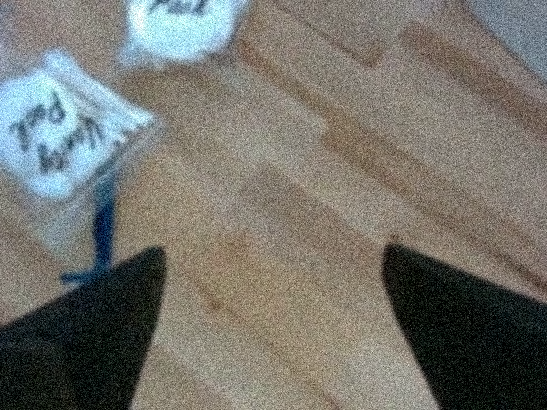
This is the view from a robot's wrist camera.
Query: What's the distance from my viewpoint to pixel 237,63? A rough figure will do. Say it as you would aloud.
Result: two hundred forty-two millimetres
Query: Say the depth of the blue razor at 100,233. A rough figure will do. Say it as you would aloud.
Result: two hundred thirty-three millimetres
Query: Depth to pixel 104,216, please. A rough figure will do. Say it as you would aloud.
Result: two hundred thirty-three millimetres
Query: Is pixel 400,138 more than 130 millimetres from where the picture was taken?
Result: yes
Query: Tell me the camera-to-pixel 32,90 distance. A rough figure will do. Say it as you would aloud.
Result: two hundred twelve millimetres
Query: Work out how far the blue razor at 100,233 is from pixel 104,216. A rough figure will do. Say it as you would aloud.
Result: twelve millimetres
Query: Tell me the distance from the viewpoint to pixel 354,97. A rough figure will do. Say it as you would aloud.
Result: two hundred forty-one millimetres
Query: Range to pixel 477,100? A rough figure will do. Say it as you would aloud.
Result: two hundred forty-one millimetres
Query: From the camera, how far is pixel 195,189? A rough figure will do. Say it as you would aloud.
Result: two hundred thirty-seven millimetres
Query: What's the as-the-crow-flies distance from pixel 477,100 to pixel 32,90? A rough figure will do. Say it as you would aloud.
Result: two hundred seventy-four millimetres
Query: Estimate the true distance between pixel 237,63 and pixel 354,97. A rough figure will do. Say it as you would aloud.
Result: seventy-nine millimetres
